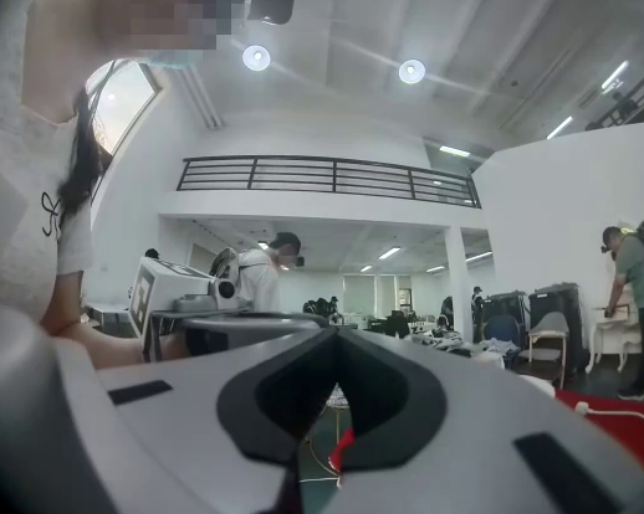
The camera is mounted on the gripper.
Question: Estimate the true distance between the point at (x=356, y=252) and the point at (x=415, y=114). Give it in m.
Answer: About 3.53 meters.

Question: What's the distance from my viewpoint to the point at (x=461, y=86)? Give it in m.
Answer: Depth: 2.42 meters.

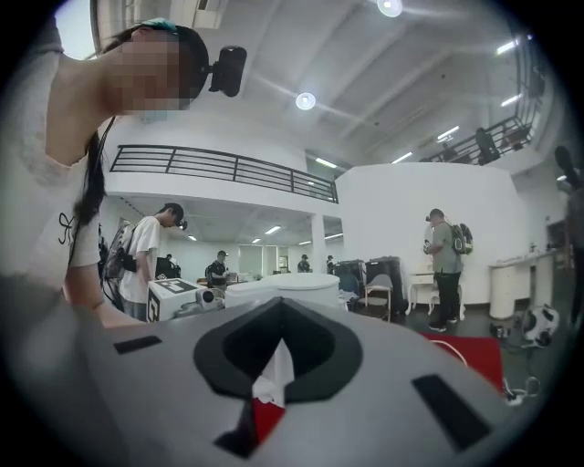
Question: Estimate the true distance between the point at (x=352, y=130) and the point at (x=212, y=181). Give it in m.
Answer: About 4.65 meters.

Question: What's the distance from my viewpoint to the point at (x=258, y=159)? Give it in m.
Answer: Depth: 3.12 meters.

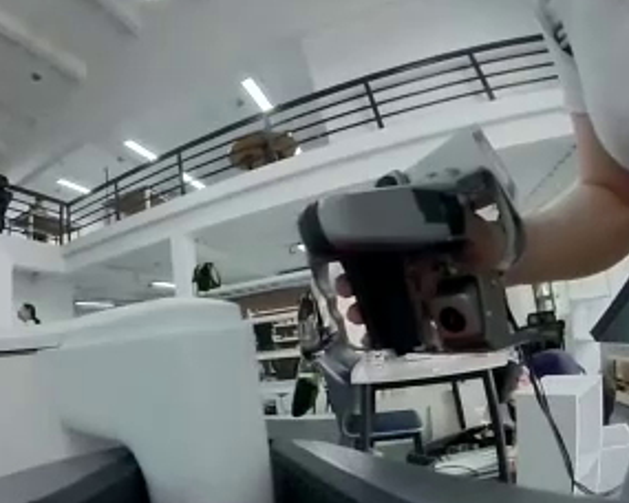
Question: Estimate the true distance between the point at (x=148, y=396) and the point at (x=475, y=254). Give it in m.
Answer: About 0.22 meters.

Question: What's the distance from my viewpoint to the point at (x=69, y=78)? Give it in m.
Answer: Depth: 3.79 meters.

